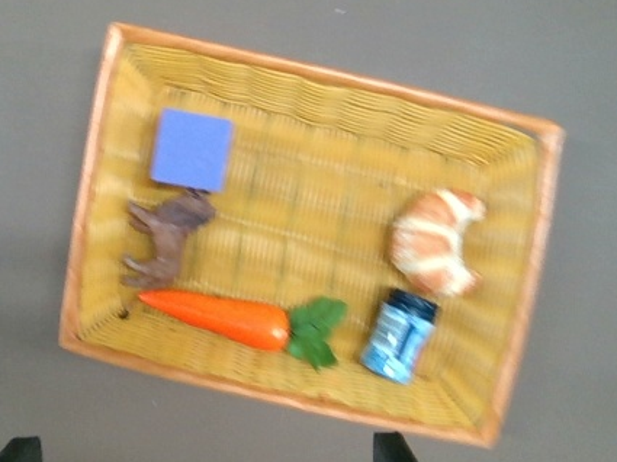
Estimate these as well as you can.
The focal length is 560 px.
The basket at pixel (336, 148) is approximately 11 in in width.
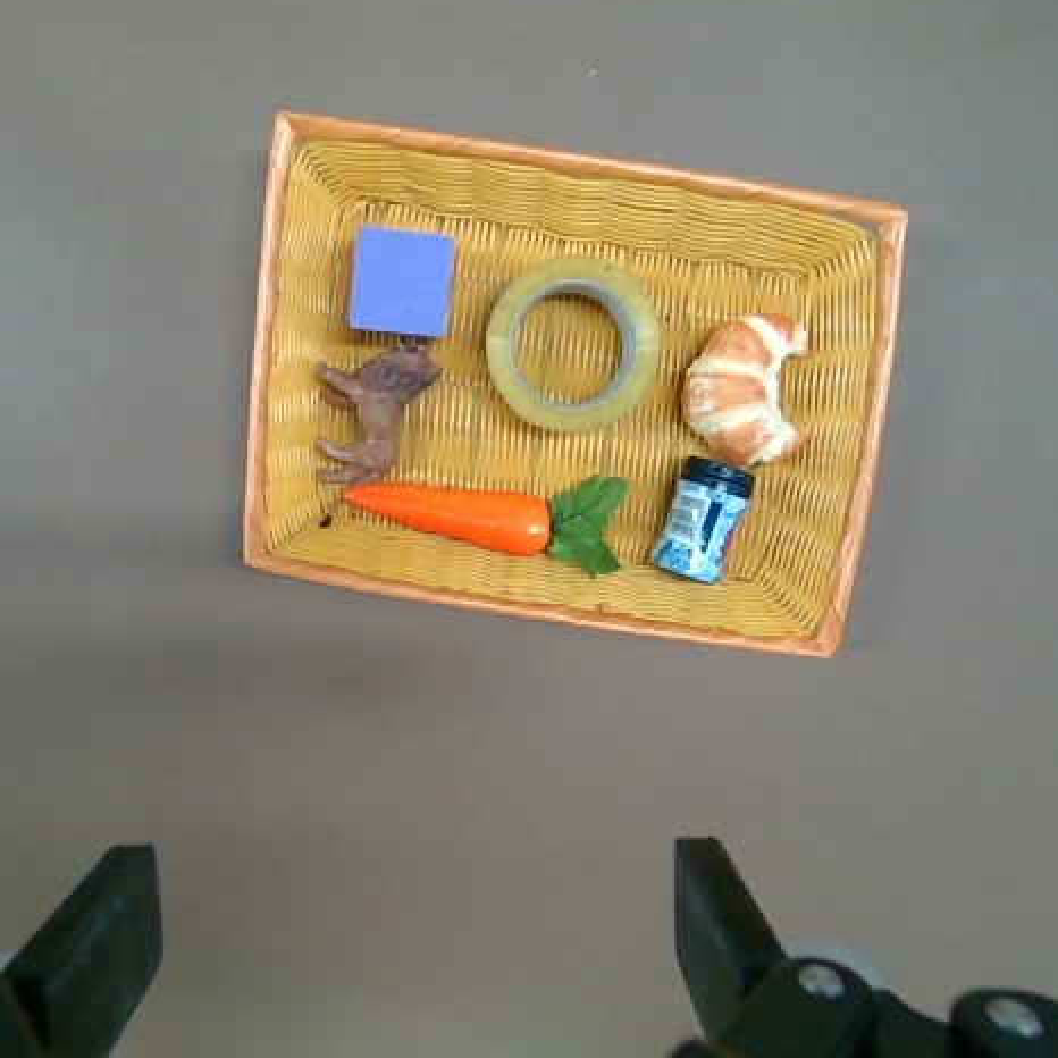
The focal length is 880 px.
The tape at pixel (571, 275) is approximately 4 in in width.
